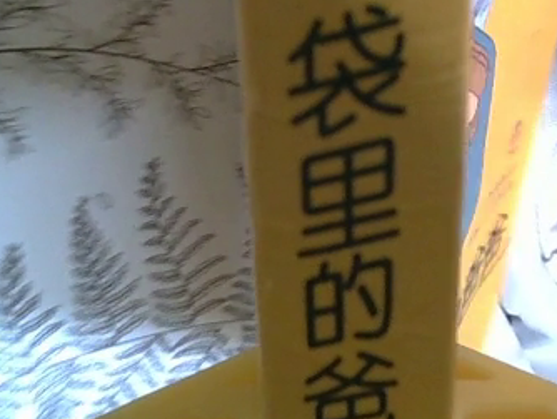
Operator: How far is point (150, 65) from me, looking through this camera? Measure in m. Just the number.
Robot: 0.155
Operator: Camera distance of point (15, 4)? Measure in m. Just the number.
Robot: 0.129
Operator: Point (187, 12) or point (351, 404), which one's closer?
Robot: point (351, 404)
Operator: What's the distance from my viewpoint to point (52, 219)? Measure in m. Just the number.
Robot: 0.154
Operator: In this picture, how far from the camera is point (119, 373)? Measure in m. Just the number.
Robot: 0.185
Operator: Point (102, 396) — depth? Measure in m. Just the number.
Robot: 0.184
